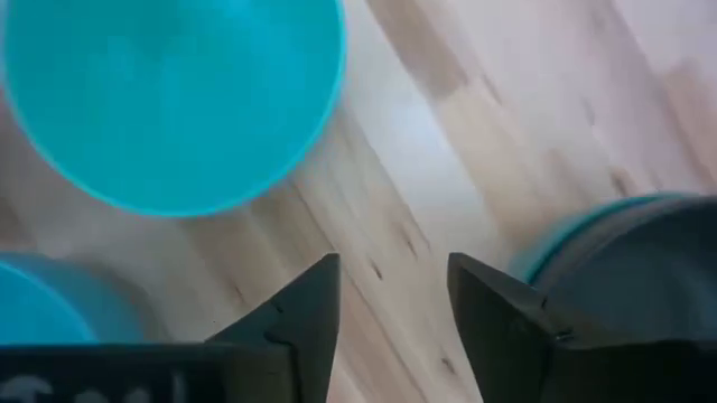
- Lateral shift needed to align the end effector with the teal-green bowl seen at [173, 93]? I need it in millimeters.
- 123 millimeters left.
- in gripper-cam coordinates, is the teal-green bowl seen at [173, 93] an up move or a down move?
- Up.
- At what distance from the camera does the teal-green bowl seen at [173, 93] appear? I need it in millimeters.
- ~217 millimeters.
